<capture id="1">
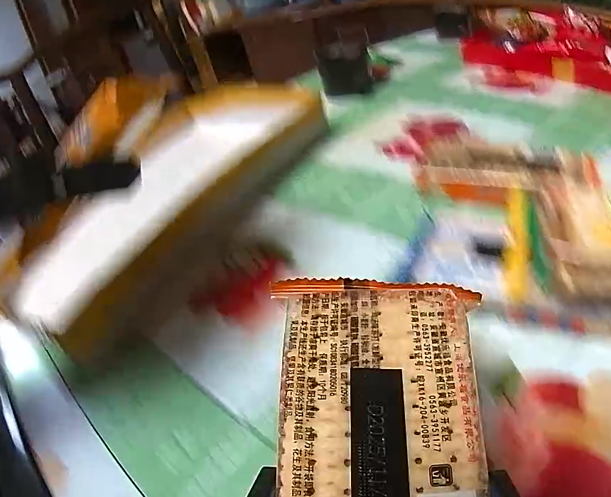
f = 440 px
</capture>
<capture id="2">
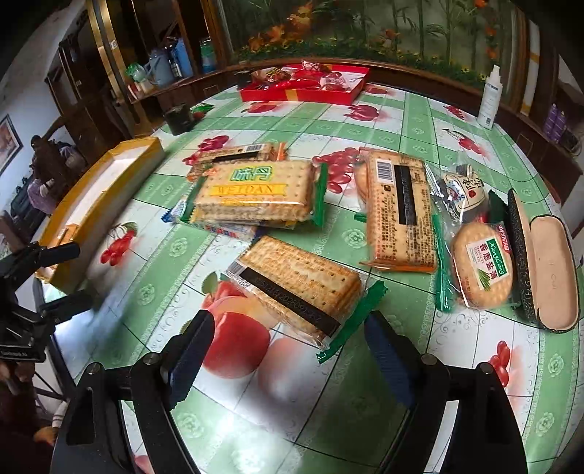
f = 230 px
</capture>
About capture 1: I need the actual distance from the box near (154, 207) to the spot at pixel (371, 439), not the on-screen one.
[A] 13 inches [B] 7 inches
[A] 13 inches
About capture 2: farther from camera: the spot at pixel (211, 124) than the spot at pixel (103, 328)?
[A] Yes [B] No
[A] Yes
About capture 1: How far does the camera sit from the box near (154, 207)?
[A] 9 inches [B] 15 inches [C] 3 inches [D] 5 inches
[B] 15 inches
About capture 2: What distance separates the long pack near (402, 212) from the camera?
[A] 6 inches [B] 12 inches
[A] 6 inches
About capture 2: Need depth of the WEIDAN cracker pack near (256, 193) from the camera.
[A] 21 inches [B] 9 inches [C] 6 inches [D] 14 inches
[C] 6 inches
